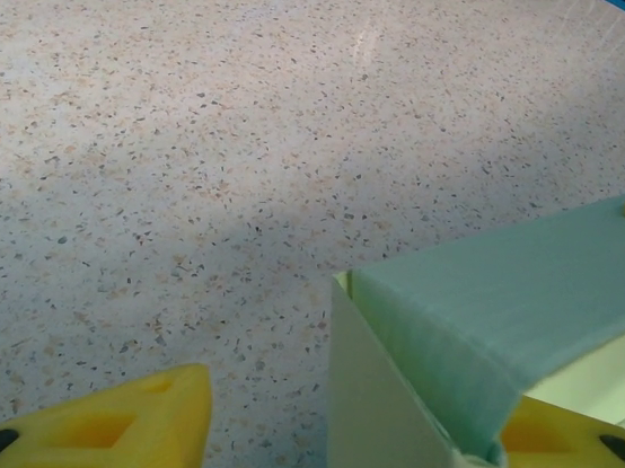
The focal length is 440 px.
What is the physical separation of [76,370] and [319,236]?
0.108 metres

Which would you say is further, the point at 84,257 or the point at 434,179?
the point at 434,179

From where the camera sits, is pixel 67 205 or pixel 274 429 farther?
pixel 67 205

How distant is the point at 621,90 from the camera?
0.361 meters

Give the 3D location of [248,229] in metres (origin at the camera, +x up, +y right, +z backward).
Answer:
(0.002, -0.028, -0.190)

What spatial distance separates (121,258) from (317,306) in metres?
0.079

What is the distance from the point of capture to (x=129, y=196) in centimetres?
18.5

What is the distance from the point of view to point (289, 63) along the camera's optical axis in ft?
0.894

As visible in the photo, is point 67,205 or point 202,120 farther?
point 202,120

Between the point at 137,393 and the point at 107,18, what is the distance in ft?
0.845

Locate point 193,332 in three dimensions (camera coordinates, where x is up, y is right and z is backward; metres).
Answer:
(-0.035, -0.043, -0.157)

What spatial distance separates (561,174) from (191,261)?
22.7 cm

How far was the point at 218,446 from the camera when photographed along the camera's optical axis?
138 millimetres

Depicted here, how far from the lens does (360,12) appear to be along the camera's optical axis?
1.106ft

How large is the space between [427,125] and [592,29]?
293 millimetres

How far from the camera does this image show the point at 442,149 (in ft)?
0.843

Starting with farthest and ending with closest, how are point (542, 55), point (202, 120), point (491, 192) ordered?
point (542, 55)
point (491, 192)
point (202, 120)

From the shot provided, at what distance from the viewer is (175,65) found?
0.804ft

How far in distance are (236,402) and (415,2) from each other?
0.358m

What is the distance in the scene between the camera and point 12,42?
8.86 inches

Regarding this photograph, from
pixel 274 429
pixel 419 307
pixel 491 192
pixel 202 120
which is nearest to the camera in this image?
pixel 419 307

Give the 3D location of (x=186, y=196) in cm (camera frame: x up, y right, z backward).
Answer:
(1.7, -5.6, -19.2)

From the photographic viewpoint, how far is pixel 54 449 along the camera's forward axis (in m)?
0.059
